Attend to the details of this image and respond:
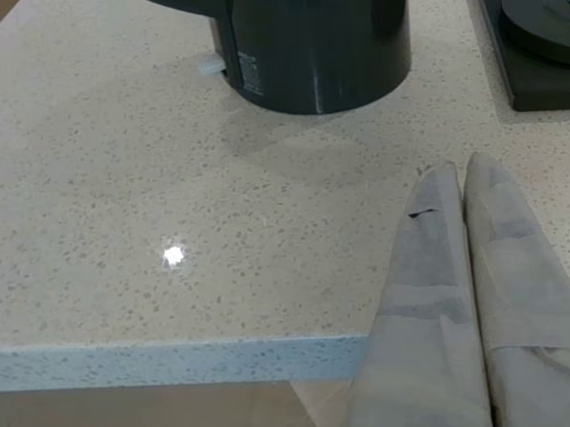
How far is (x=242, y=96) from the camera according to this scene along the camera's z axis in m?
0.481

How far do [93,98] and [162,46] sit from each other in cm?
8.1

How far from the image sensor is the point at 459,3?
0.549 meters

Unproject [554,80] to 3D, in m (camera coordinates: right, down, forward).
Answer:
(0.199, -0.099, 0.443)

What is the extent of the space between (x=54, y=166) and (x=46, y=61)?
5.78 inches

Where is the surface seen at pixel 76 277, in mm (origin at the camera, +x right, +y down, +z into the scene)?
(-113, 36, 378)

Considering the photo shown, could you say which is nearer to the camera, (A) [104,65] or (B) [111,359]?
(B) [111,359]

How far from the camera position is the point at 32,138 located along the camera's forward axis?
1.579ft

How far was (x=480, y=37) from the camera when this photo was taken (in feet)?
1.655

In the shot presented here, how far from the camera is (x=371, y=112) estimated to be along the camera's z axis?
0.448 m

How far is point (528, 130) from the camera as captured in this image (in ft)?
1.342

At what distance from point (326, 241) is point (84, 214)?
0.153m

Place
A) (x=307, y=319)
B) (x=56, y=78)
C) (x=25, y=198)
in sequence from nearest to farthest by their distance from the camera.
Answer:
(x=307, y=319)
(x=25, y=198)
(x=56, y=78)

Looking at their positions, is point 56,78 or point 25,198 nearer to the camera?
point 25,198

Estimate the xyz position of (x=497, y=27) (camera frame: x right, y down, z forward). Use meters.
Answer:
(0.172, -0.152, 0.494)

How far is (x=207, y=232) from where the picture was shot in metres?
0.384

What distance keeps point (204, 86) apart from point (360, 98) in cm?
12.5

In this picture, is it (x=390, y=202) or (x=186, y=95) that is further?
(x=186, y=95)

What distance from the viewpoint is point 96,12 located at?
2.028 ft

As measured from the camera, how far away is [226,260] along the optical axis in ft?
1.202

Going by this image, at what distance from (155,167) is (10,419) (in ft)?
0.748

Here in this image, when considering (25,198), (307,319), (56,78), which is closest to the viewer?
(307,319)

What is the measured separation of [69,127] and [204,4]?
0.137 m
